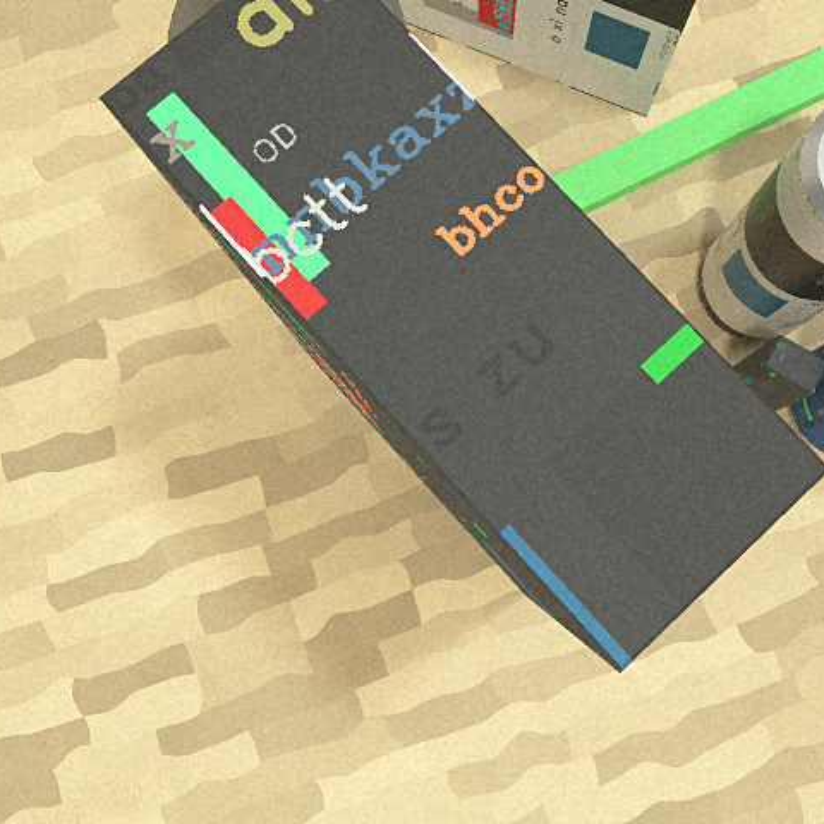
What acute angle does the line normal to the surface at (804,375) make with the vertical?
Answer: 1°
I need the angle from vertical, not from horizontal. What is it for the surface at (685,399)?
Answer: 90°
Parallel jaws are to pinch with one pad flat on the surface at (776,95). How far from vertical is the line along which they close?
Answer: 0°
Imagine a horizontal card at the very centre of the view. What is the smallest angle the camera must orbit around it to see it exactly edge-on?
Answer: 81°
